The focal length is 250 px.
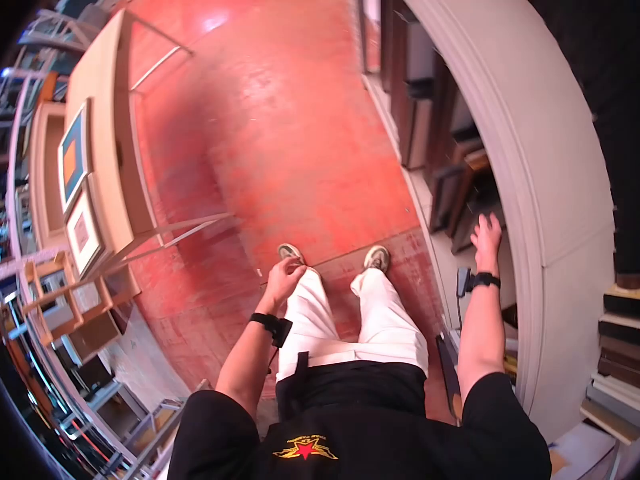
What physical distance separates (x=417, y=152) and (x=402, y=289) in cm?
79.8

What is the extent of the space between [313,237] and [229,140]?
2.517ft

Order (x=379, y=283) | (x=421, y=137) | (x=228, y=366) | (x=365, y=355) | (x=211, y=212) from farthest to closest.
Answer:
(x=211, y=212)
(x=379, y=283)
(x=421, y=137)
(x=365, y=355)
(x=228, y=366)

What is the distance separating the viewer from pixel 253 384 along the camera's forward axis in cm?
38.2

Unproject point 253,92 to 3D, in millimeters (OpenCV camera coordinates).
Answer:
(-407, -846, 1213)

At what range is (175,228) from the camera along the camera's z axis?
147.6cm

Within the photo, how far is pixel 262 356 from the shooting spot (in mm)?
423

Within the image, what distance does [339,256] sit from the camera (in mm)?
1311

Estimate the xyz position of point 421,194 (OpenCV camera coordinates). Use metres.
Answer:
(0.442, -0.198, 1.003)

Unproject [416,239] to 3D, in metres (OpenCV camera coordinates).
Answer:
(0.500, -0.001, 1.217)

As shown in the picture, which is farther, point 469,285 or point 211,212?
point 211,212

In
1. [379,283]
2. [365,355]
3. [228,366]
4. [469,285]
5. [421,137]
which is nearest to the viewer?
[228,366]

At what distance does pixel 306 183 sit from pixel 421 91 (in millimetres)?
848

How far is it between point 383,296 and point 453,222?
0.378 metres

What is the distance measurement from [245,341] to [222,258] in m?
1.130

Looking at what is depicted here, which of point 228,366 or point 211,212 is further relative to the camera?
point 211,212

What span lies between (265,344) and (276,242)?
3.054ft

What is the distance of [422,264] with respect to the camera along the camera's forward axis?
1.234m

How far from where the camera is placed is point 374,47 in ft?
2.197

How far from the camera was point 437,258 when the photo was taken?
103.2 cm

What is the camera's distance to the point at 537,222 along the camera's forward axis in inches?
8.00

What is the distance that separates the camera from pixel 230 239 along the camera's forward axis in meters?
1.424

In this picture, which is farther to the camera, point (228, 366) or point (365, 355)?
point (365, 355)
